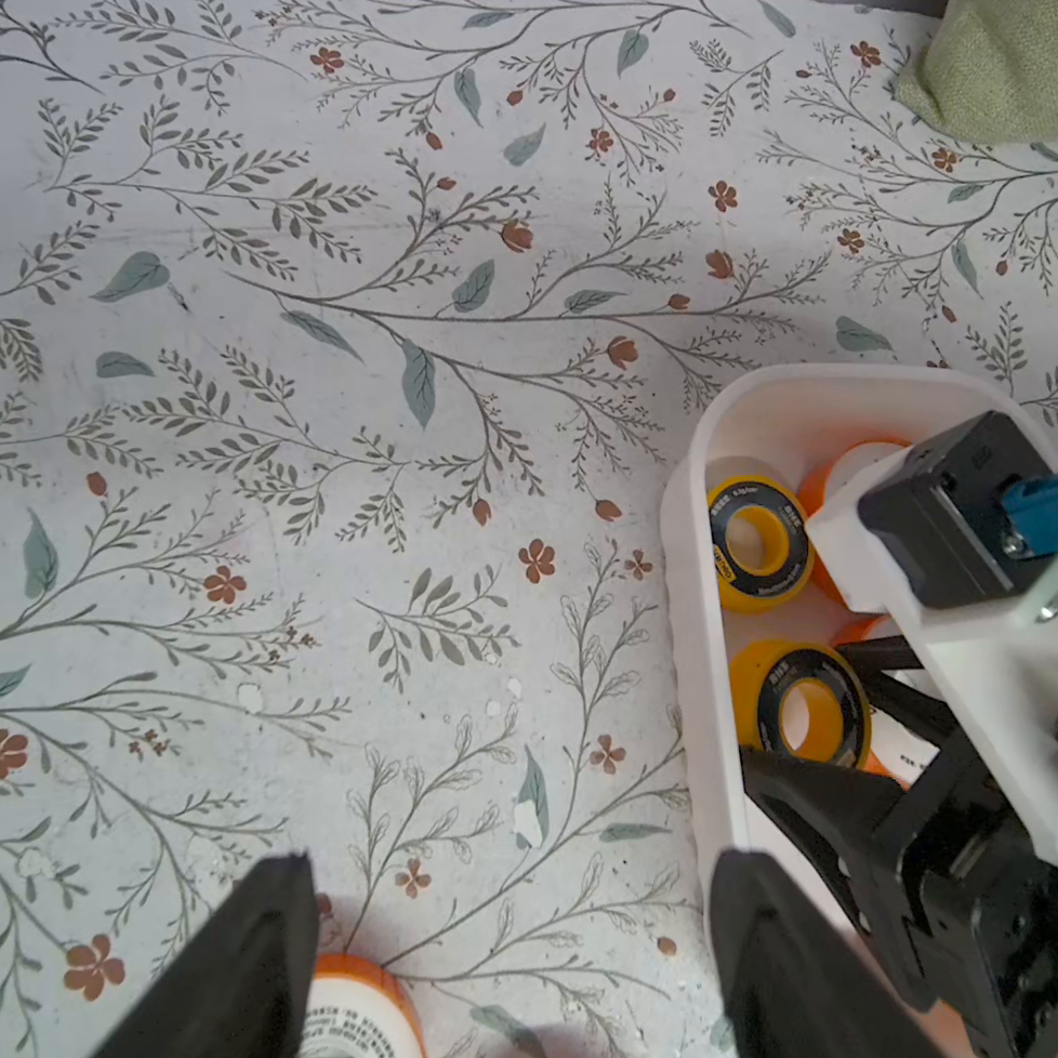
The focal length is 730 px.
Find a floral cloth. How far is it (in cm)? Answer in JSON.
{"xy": [161, 287], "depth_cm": 31.0}
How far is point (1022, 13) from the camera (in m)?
0.369
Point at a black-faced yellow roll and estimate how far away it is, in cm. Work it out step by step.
Location: (752, 512)
Edge pixels: (749, 475), (771, 606)
Apparent span = √((771 − 749)² + (606 − 475)²) = 133 px
True span ≈ 5.3 cm
Distance = focal length × true span / apparent span = 730 × 5.3 / 133 = 29.1 cm
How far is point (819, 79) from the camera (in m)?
0.411
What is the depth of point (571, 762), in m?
0.289
